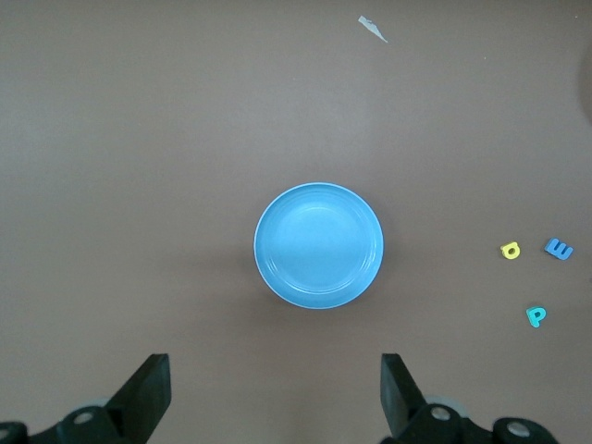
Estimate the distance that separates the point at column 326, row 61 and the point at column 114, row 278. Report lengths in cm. 48.4 centimeters
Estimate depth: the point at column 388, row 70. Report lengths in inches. 21.1 inches
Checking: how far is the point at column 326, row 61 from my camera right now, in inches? 21.1 inches
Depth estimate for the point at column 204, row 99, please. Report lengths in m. 0.546 meters
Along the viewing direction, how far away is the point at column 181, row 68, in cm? 54.1 centimeters
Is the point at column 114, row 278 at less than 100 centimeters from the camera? Yes
